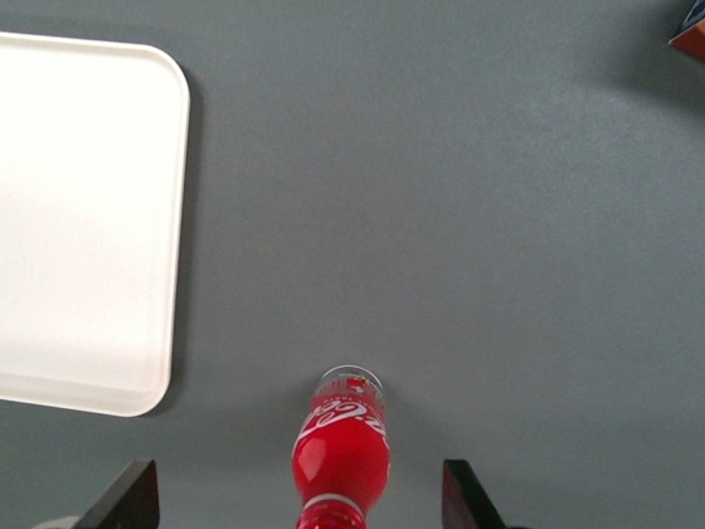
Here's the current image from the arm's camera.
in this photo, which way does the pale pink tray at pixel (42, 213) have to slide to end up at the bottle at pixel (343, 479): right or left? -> right
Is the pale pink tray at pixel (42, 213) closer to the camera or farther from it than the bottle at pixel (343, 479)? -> farther
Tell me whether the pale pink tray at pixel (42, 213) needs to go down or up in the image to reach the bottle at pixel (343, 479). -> down
